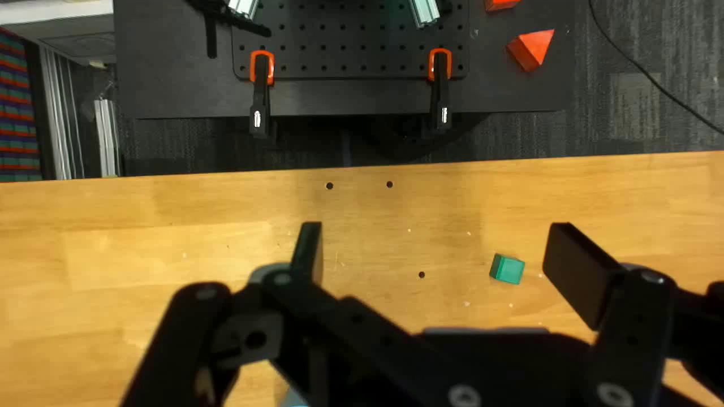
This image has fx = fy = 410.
**Question:** Tell me the distance between the camera and point (671, 49).
1. 248.6 cm
2. 802.7 cm
3. 138.3 cm
4. 446.7 cm
**Answer:** 3

**Question:** Is it the case that point (129, 260) lies farther from the camera than point (653, 38)?
1. No
2. Yes
**Answer:** 1

**Question:** Let me know the depth of point (701, 315).
1. 20.1 cm
2. 6.1 cm
3. 11.1 cm
4. 3.4 cm
**Answer:** 3

**Question:** How far into the scene is point (182, 169), counting from the camera?
1. 128.8 cm
2. 235.5 cm
3. 430.6 cm
4. 787.3 cm
**Answer:** 1

**Question:** How much distance separates the camera from point (55, 340)?
1. 55.1 cm
2. 36.1 cm
3. 84.1 cm
4. 128.4 cm
**Answer:** 1

**Question:** What's the range from the camera to point (589, 206)?
1. 57.5 cm
2. 32.7 cm
**Answer:** 1

**Question:** How far off is point (589, 206) from point (701, 315)?
1. 86.4 cm
2. 144.8 cm
3. 51.6 cm
**Answer:** 3

**Question:** If you stretched a string from point (55, 340) straight to point (671, 49), how long would it be?
1. 274.8 cm
2. 117.8 cm
3. 179.9 cm
**Answer:** 3

